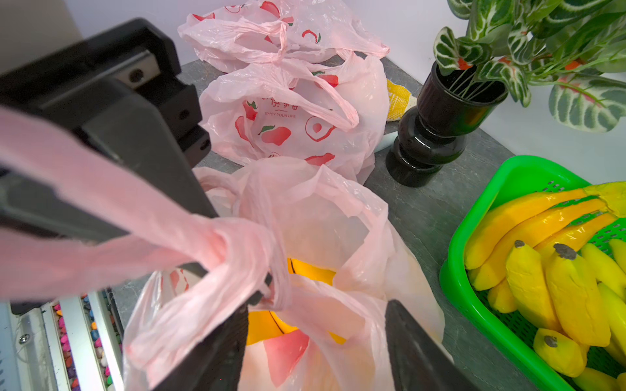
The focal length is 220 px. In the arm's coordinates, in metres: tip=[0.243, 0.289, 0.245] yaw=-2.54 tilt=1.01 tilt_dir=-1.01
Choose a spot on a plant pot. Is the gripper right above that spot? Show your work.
Plant pot: pixel (430, 135)
Where the gripper would land: (304, 325)
Error right in the picture: about 0.173 m
Error up in the picture: about 0.221 m
Picture right, in the arm's axes = (cos(yaw), sin(yaw)) = (cos(-2.54), sin(-2.54)) = (-0.824, -0.566)
Picture up, in the arm's axes = (-sin(yaw), cos(yaw)) = (0.566, -0.824)
Move = error right * picture right + error up * picture up = 0.173 * (-0.824, -0.566) + 0.221 * (0.566, -0.824) = (-0.017, -0.280) m
Target = tip + move = (0.243, 0.289) + (-0.017, -0.280) = (0.226, 0.009) m
Distance to move = sqrt((-0.017)^2 + (-0.280)^2) = 0.281 m
Lined up (within 0.02 m)? 0.281 >= 0.02, so no
